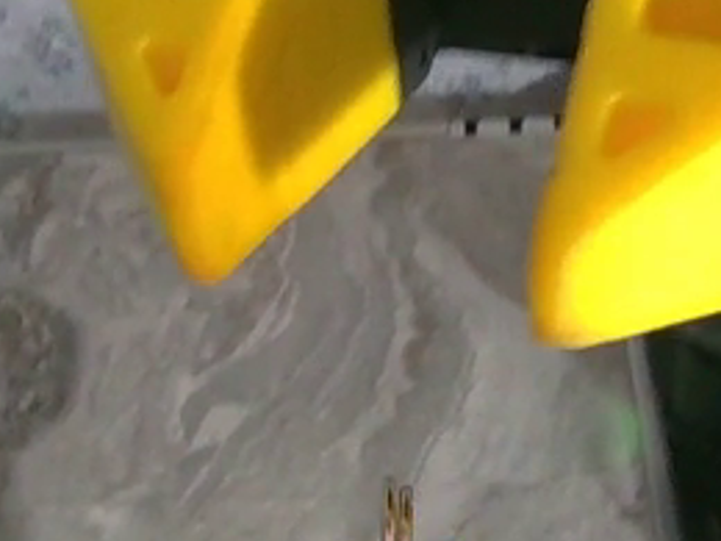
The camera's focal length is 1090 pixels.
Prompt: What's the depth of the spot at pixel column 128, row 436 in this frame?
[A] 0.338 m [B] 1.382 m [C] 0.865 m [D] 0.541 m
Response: D

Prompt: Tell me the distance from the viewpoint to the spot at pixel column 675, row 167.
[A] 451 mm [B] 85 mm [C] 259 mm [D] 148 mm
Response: B

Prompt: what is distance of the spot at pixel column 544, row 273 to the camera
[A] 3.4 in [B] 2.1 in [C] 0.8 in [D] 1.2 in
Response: A

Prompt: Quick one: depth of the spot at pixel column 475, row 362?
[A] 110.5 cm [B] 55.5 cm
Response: B

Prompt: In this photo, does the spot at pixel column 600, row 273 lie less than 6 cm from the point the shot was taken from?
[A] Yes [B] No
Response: B

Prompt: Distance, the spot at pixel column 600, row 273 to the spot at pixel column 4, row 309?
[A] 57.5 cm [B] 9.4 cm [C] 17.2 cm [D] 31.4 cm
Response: A

